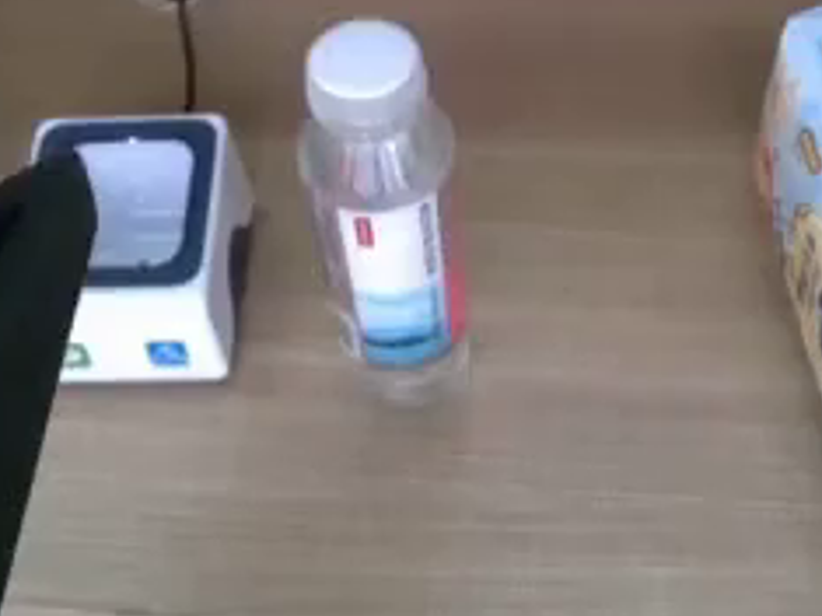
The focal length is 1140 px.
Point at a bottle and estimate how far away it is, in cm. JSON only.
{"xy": [376, 134], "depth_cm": 38.1}
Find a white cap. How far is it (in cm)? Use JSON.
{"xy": [362, 68], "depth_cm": 37.4}
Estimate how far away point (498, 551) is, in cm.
48.2
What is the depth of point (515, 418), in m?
0.52
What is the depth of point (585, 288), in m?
0.56
